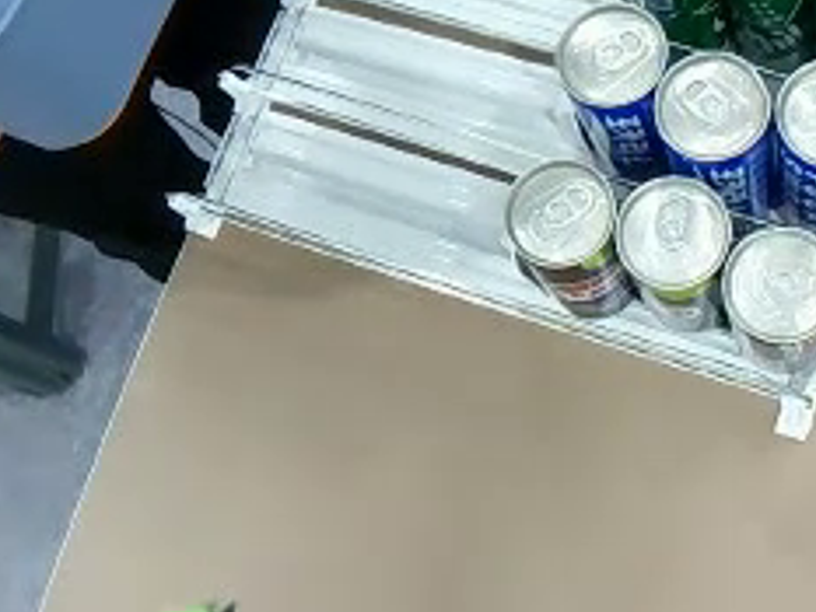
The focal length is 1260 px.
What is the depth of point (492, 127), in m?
0.71
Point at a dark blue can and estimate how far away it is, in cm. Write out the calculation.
Position in the image: (712, 106)
Opposite edges: (714, 54), (714, 187)
Span in the image = 187 − 54 = 133 px
Actual span ≈ 5.9 cm
Distance from the camera = focal length × actual span ÷ span in the image = 1260 × 5.9 ÷ 133 = 55.9 cm
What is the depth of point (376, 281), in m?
0.70
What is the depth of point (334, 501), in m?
0.67
